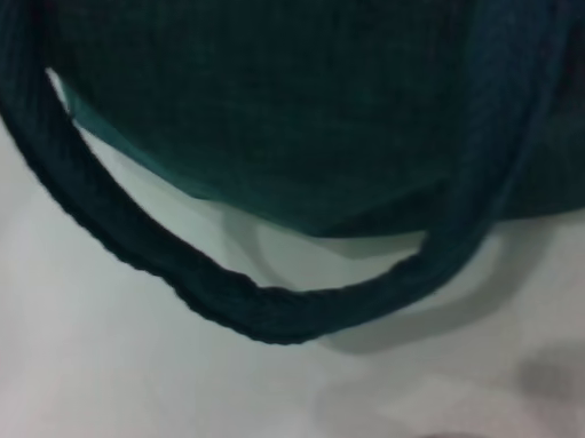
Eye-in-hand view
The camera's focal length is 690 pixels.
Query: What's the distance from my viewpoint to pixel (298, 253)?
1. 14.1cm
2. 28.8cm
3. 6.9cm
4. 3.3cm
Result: 2.
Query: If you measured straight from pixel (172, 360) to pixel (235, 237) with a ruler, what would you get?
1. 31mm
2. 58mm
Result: 2.
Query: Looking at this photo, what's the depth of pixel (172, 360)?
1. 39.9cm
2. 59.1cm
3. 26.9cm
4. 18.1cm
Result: 3.
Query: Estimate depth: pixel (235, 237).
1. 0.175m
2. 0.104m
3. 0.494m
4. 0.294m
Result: 4.
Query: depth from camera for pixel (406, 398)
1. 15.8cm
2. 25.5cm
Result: 2.
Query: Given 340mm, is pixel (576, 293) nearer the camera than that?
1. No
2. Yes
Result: 2.
